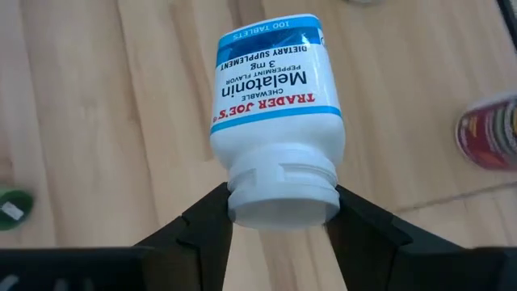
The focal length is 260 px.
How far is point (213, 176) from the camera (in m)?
0.30
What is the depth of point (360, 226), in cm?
7.4
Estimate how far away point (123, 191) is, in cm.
31.2
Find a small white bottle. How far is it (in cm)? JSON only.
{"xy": [277, 130], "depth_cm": 8.6}
